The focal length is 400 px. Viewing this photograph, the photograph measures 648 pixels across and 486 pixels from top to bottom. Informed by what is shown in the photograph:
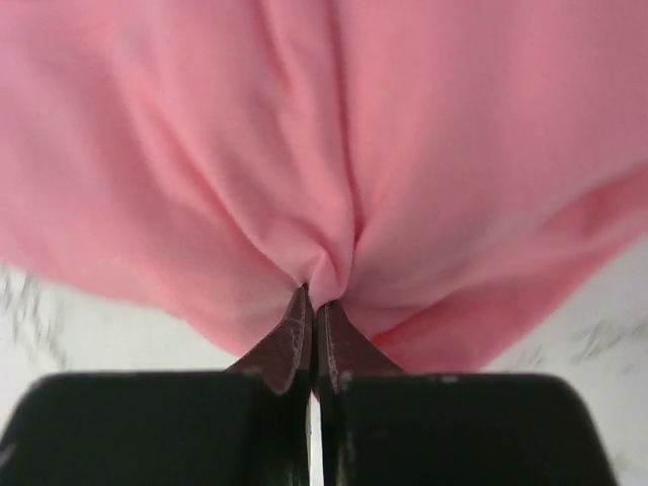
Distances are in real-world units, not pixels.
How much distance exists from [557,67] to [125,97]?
15.5 centimetres

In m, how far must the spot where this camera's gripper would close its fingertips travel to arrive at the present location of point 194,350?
0.081

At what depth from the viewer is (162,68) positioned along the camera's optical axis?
14.4 centimetres

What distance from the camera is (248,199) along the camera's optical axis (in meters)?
0.141

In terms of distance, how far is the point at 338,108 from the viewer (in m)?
0.135

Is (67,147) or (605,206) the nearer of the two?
(605,206)

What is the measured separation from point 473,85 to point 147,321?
0.583 ft

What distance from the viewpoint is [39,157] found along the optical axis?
17.0 cm

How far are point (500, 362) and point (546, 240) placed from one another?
2.10 inches

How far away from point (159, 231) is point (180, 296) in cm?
2.7

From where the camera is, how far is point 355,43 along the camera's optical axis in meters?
0.132

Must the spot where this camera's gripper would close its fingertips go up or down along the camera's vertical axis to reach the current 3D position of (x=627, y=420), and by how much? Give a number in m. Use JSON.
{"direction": "down", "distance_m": 0.045}

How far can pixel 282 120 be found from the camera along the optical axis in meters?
0.138

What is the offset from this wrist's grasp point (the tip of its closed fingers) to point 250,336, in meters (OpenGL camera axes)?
(-0.026, -0.016, -0.006)

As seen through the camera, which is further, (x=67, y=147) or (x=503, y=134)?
(x=67, y=147)

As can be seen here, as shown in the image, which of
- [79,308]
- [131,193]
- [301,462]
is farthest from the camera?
[79,308]

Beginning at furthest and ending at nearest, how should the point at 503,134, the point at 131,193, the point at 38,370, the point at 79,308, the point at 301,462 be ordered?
the point at 38,370, the point at 79,308, the point at 131,193, the point at 503,134, the point at 301,462

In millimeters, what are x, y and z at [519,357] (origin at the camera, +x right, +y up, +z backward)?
(76, -44, -151)

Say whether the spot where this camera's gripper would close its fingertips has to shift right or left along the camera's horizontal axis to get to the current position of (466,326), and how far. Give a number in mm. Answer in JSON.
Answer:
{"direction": "right", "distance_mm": 52}

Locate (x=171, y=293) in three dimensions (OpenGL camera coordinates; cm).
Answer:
(-6.1, -2.0, -15.9)

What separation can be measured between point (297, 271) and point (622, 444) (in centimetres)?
14.0

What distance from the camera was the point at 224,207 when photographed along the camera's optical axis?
0.146m

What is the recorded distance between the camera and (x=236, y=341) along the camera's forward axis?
16.0cm

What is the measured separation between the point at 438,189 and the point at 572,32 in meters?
0.060

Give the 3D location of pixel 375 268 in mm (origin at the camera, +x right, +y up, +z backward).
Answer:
(18, -8, -134)

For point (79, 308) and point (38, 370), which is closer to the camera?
point (79, 308)

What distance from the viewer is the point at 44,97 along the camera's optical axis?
164 millimetres
